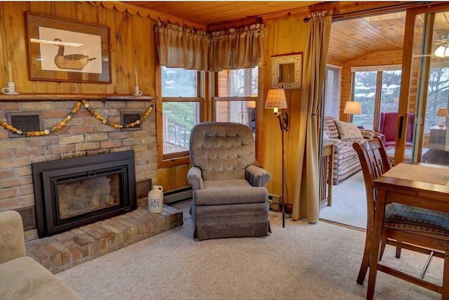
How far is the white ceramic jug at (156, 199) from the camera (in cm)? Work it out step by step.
Endpoints: (155, 184), (155, 213)
True span ~ 29.8 cm
Span in pixels = 213 - 184 = 29 px
Focal length ~ 320 px
Distance = focal length * true span / span in pixels = 320 * 29.8 / 29 = 328.8 cm
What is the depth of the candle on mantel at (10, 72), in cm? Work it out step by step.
Endpoints: (9, 61), (10, 82)
True span ~ 16.6 cm
Span in pixels = sqrt((10 - 9)**2 + (82 - 61)**2) = 21 px
Distance = focal length * true span / span in pixels = 320 * 16.6 / 21 = 253.0 cm
